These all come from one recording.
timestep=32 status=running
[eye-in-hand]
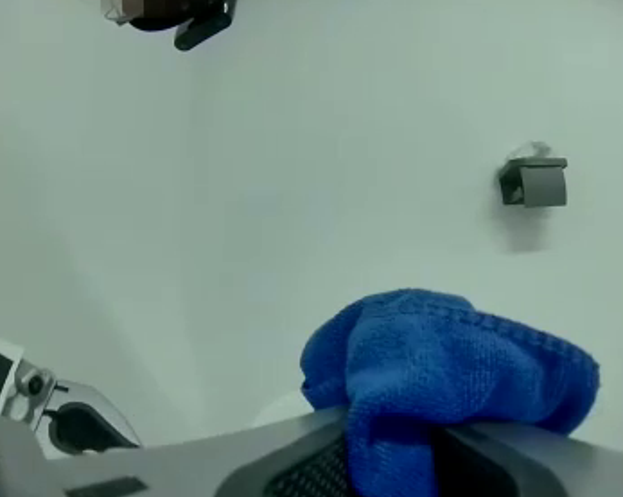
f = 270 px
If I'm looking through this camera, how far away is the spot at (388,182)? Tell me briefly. Maybe 29.7 inches.
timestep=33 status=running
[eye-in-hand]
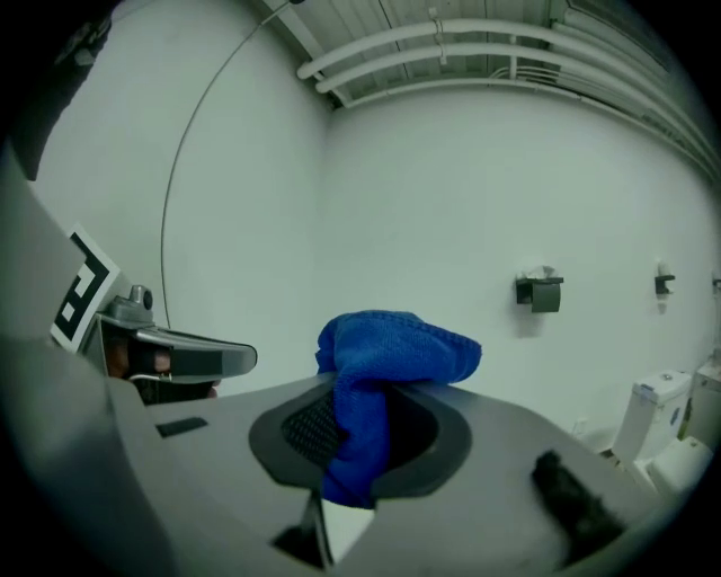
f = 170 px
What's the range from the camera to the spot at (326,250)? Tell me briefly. Depth: 37.8 inches.
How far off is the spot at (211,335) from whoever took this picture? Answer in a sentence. That's 19.0 inches.
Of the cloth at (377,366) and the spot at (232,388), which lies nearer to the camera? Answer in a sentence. The nearer one is the cloth at (377,366).
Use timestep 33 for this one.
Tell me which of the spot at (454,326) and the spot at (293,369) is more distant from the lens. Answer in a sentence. The spot at (293,369) lies farther out.
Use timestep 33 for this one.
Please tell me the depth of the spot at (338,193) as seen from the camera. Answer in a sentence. The camera is 37.9 inches from the spot at (338,193).
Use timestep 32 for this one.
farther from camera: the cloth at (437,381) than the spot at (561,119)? no
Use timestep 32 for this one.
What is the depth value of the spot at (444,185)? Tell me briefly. 27.5 inches.
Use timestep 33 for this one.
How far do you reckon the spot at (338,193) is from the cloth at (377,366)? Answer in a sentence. It comes to 42.9 inches.
